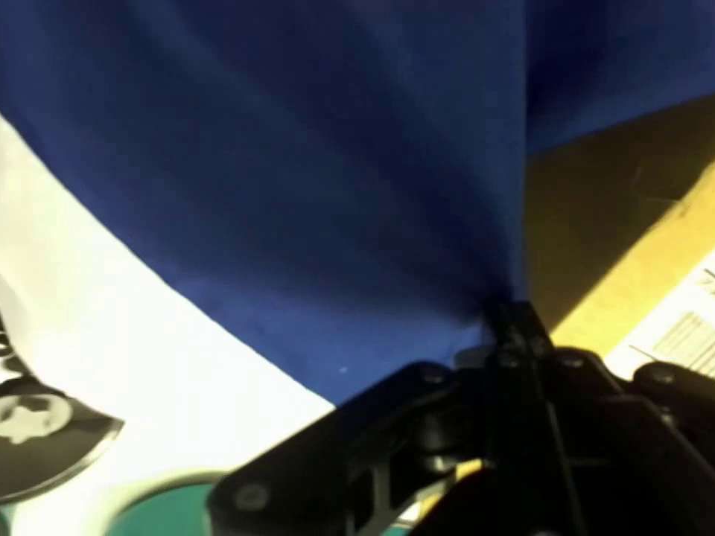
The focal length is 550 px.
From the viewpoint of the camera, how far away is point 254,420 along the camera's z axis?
1.106 feet

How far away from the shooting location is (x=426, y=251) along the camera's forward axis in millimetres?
167

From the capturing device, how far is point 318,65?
158 mm

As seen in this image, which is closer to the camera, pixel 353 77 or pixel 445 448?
pixel 445 448

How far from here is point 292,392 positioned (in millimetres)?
329

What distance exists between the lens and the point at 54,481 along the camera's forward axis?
0.904 feet

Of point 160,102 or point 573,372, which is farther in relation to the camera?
point 160,102

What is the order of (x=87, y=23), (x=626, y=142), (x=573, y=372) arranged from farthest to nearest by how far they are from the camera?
(x=626, y=142)
(x=87, y=23)
(x=573, y=372)

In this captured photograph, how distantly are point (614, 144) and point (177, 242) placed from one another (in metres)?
0.17

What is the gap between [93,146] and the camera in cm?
16.6

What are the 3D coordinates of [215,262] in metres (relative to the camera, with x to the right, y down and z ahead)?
(-0.044, -0.002, 0.174)

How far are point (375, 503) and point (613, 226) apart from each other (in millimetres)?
138

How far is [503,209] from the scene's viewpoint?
0.16 m

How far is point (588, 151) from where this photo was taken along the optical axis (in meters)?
0.22

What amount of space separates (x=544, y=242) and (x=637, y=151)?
0.159 feet

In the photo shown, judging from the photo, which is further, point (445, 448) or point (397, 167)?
point (397, 167)

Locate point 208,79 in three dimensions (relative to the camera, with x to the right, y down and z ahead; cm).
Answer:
(-4.2, -5.3, 15.8)

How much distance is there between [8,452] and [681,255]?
0.29 metres

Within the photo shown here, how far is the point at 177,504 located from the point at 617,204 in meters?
0.32

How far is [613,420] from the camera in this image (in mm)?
94

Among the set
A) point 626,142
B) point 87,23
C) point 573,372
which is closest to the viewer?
point 573,372

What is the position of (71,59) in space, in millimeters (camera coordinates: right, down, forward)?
(-77, -57, 157)
